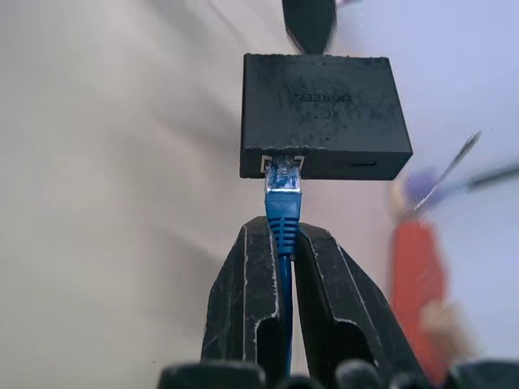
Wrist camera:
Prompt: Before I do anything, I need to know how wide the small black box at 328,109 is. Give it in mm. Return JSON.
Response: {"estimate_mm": 57}

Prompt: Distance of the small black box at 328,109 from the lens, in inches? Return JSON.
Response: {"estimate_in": 4.4}

